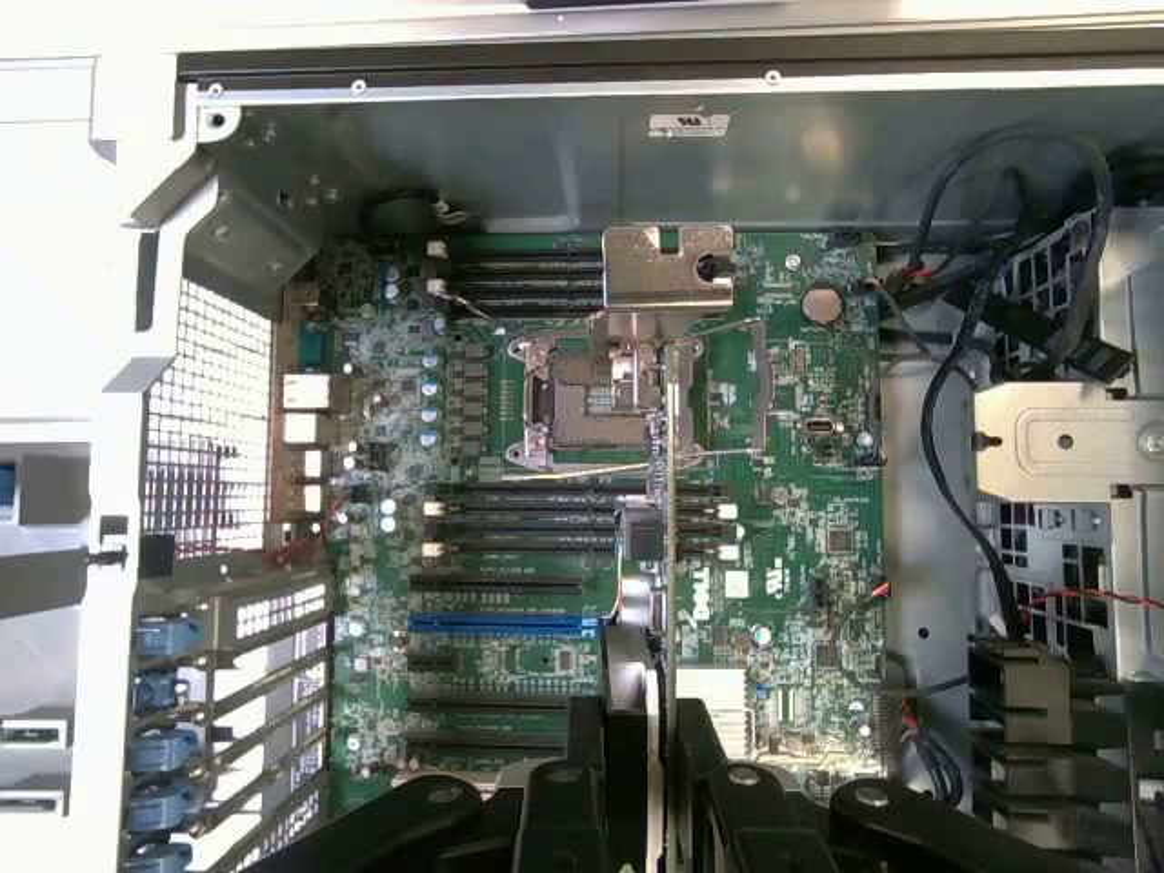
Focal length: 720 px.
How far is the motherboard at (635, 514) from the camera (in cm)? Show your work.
Real size ≈ 28.7 cm
Opposite edges: (319, 524), (880, 508)
Size in the image = √((880 − 319)² + (524 − 508)²) = 561 px
Distance = focal length × real size ÷ size in the image = 720 × 28.7 ÷ 561 = 36.8 cm
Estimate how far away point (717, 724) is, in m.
0.35
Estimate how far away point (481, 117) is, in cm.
26.0
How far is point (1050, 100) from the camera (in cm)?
24.0
